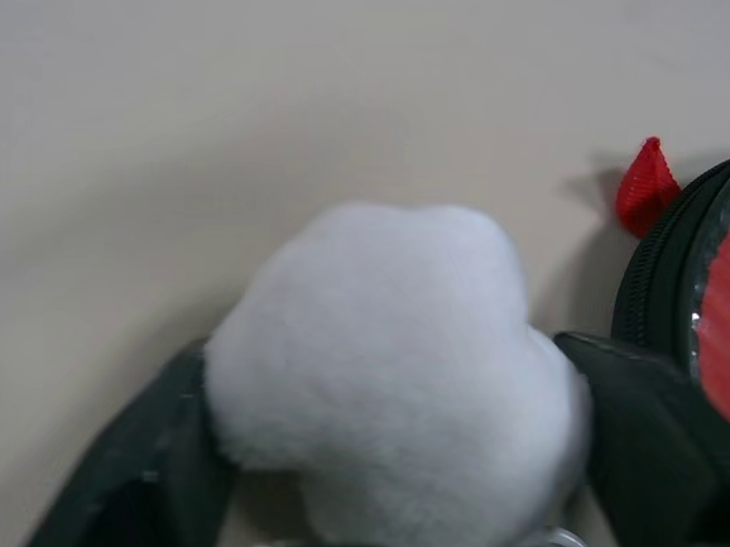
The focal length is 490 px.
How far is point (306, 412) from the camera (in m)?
0.068
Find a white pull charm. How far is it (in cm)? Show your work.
Pixel: (390, 379)
Edge pixels: (269, 260), (552, 504)
Size in the image = sqrt((552 - 269)**2 + (504 - 260)**2) = 374 px
Actual size ~ 5.6 cm
Depth = focal length * actual size / size in the image = 490 * 5.6 / 374 = 7.3 cm
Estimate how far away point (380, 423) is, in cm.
6.8
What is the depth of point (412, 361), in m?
0.067
